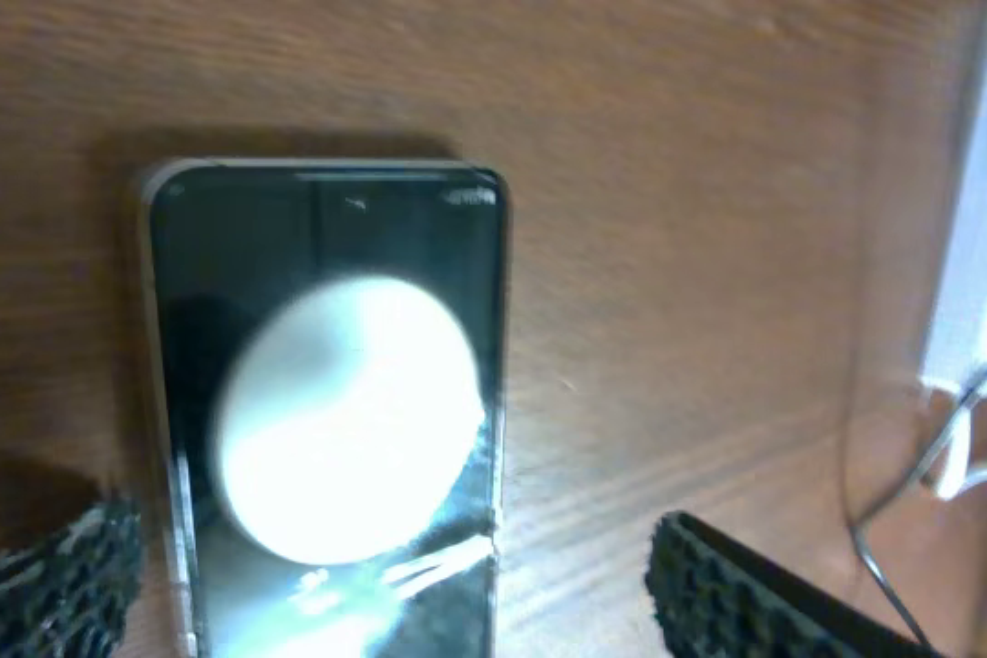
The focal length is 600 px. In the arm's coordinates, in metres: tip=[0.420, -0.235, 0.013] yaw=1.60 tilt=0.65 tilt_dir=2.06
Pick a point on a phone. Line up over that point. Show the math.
Phone: at (260, 227)
Where the gripper would land: (344, 496)
Offset right in the image ≈ -0.015 m
Offset up in the image ≈ 0.049 m
Image right, in the arm's axes = (cos(yaw), sin(yaw)) = (cos(1.60), sin(1.60)) = (-0.029, 1.000)
Image up, in the arm's axes = (-sin(yaw), cos(yaw)) = (-1.000, -0.029)
Move = offset right · image right + offset up · image up = -0.015 · (-0.029, 1.000) + 0.049 · (-1.000, -0.029) = (-0.049, -0.016) m
Goal = tip + move = (0.420, -0.235) + (-0.049, -0.016) = (0.371, -0.251) m
Distance to move = √((-0.049)² + (-0.016)²) = 0.052 m
Lined up already (within 0.02 m)? 0.052 ≥ 0.02, so no
